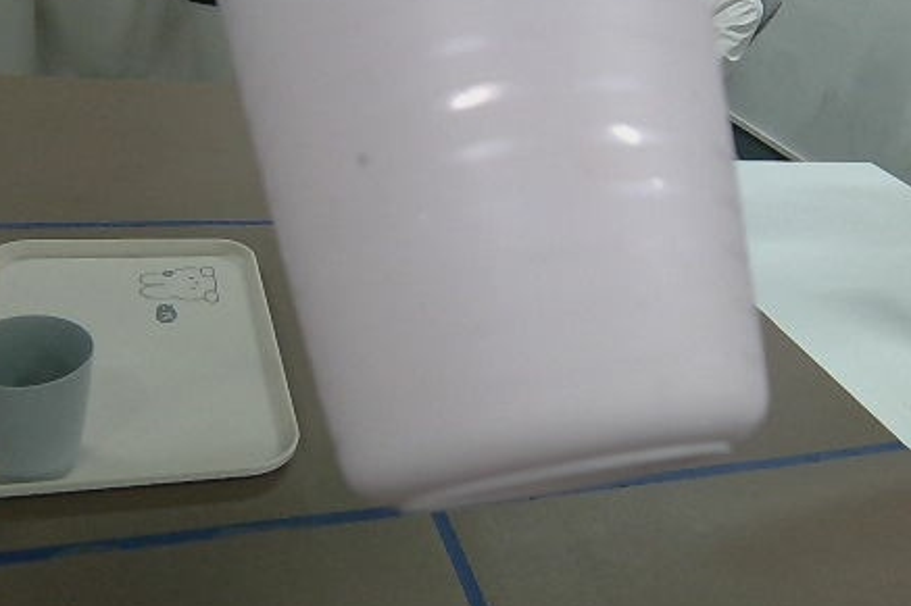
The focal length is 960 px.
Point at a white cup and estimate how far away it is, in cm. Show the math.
Location: (21, 365)
Edge pixels: (25, 315), (25, 480)
Span in pixels = 480 - 315 = 165 px
Physical span ≈ 10.1 cm
Distance = focal length * physical span / span in pixels = 960 * 10.1 / 165 = 58.8 cm
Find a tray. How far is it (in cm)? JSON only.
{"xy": [188, 390], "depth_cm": 70.0}
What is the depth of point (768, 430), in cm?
76.3
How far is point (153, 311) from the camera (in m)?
0.783
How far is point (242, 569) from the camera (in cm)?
56.2
